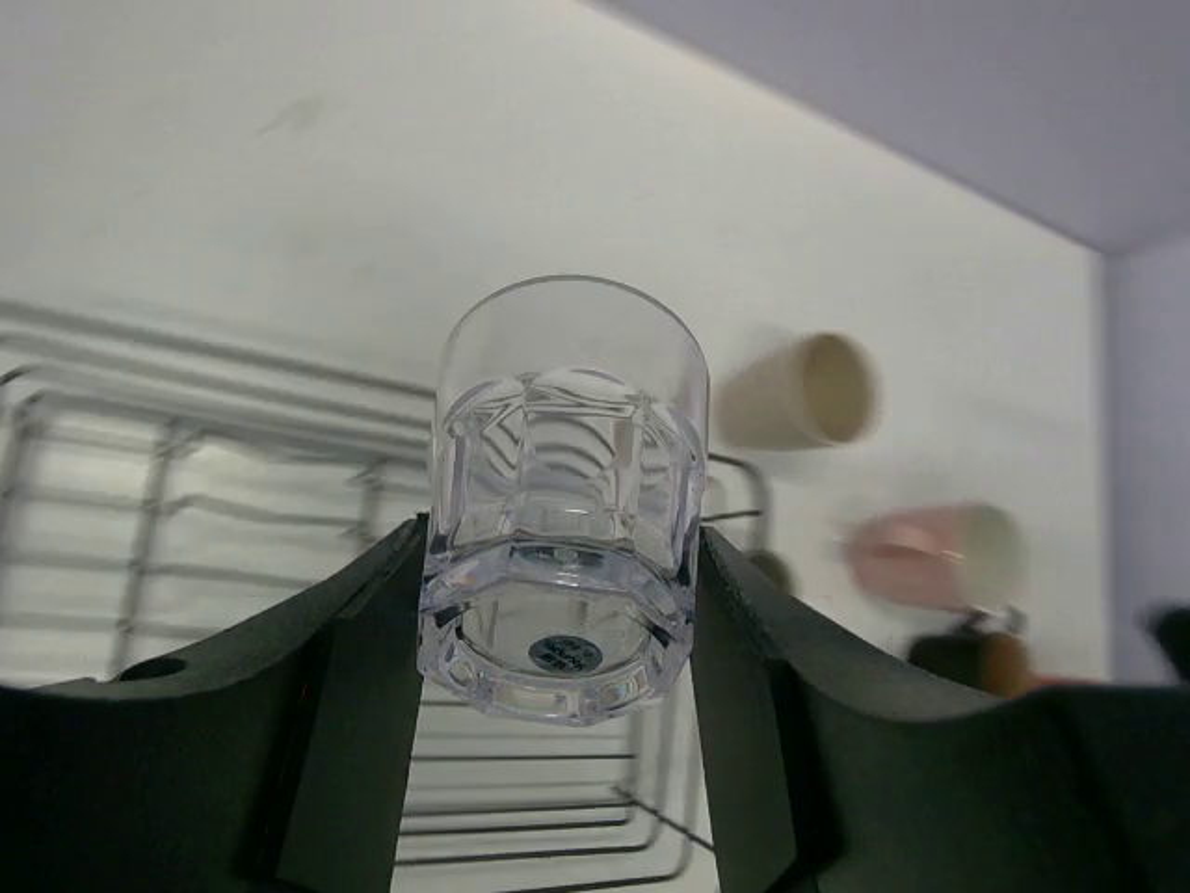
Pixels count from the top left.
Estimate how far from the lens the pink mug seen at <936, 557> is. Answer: 51.5 centimetres
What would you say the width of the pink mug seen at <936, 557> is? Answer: 7.5 centimetres
